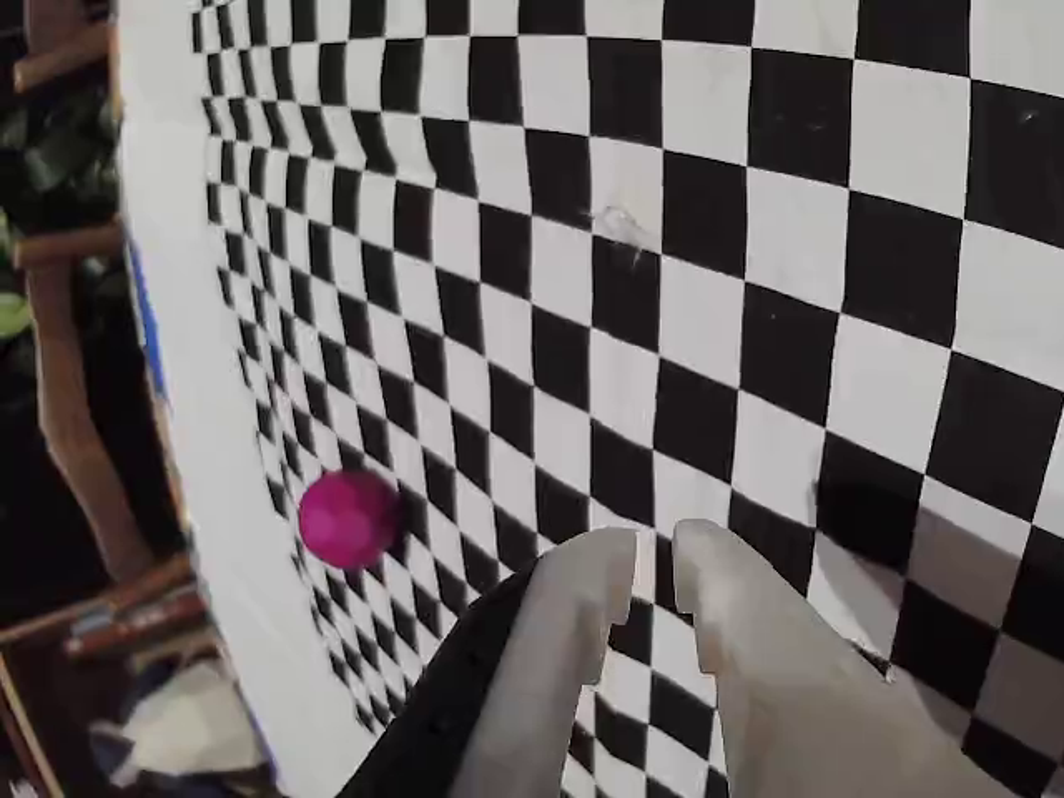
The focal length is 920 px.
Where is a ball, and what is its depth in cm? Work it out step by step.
Position in the image: (346, 514)
Edges: (349, 471), (349, 571)
Apparent size = 571 − 471 = 100 px
Actual size ≈ 3.3 cm
Depth = focal length × actual size ÷ apparent size = 920 × 3.3 ÷ 100 = 30.4 cm
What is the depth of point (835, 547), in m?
0.152
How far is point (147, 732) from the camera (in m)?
1.127
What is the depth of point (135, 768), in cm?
110.9
